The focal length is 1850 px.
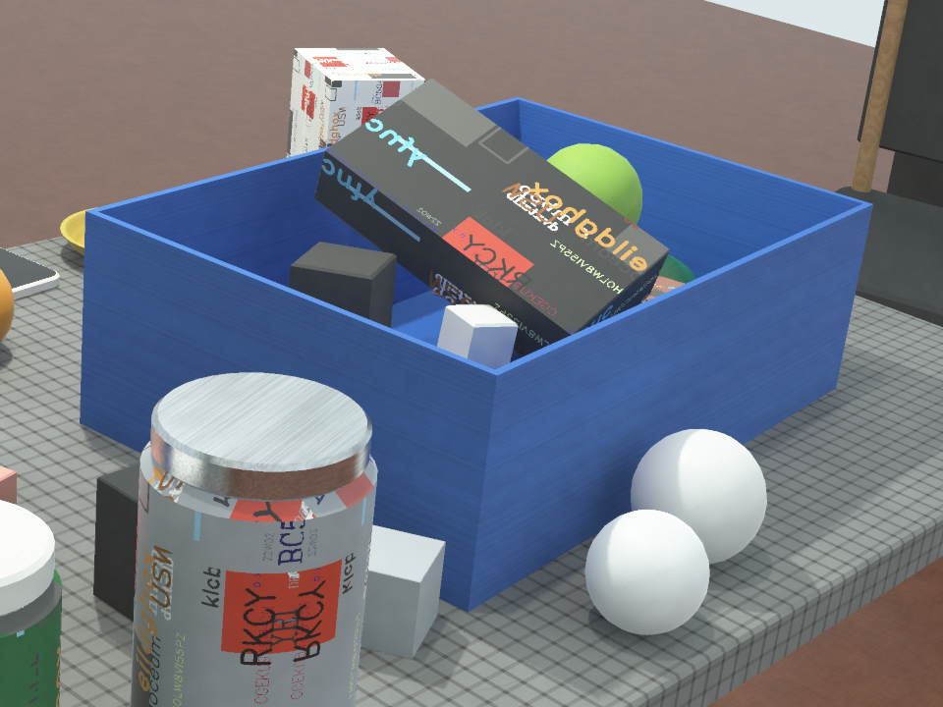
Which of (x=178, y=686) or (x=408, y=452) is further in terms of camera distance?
(x=408, y=452)

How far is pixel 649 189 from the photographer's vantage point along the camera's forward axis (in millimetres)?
1181

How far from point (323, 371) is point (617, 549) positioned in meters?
0.161

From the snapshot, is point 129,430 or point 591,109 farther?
point 591,109

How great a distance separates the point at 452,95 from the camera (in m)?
1.023

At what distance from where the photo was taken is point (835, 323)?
110.7cm

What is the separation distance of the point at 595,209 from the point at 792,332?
0.149 m

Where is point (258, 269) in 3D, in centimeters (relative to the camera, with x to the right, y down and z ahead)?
(-12.2, -4.8, 106.1)

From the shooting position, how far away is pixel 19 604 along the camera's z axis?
0.627m

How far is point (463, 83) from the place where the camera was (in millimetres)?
4780

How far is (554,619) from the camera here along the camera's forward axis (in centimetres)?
85.6

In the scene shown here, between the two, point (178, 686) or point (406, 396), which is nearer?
point (178, 686)

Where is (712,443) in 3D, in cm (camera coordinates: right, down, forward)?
(11.6, 4.3, 89.3)

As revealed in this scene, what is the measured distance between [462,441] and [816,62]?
479.3cm

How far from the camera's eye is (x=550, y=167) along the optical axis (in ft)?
3.293

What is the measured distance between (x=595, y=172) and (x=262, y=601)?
1.536ft

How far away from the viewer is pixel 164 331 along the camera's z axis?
928 millimetres
